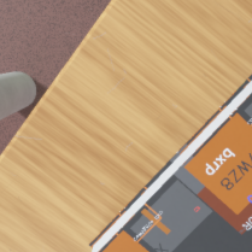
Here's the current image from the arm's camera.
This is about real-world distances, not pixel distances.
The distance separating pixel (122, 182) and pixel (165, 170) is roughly 23 mm.
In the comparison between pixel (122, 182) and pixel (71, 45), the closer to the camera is pixel (122, 182).
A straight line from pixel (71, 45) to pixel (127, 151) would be 831 mm long.
